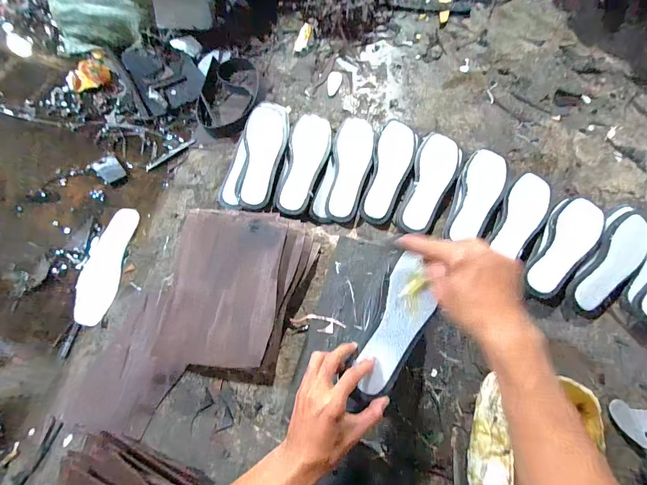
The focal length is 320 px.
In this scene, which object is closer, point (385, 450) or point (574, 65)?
point (385, 450)

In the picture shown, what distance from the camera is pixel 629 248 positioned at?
0.608m

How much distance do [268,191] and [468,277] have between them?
42.2cm

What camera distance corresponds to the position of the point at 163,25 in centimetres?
80.8

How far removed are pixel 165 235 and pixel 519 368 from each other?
634 millimetres

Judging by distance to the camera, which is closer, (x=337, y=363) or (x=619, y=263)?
(x=337, y=363)

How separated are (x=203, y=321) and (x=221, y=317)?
0.095ft

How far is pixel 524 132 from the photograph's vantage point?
0.744m

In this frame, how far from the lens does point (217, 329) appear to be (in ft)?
1.666

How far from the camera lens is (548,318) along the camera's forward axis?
59.5cm

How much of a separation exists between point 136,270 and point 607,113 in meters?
1.140

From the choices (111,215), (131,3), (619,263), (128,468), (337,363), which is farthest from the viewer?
(131,3)

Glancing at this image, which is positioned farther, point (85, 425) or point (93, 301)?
point (93, 301)

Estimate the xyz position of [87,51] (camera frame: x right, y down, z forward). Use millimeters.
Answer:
(-599, -484, 803)

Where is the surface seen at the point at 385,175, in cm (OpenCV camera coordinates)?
(12.9, -13.9, 65.4)

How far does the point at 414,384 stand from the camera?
53.0cm

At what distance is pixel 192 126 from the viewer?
77.3 centimetres

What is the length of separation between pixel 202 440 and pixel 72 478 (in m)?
0.187

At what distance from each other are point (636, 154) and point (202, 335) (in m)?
1.008

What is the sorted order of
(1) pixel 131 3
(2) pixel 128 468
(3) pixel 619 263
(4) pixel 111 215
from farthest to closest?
(1) pixel 131 3 > (4) pixel 111 215 > (3) pixel 619 263 > (2) pixel 128 468

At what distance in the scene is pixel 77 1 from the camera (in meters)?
0.782

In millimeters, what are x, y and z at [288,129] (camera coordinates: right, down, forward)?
(-76, -243, 679)

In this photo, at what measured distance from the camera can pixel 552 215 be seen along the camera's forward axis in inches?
25.21
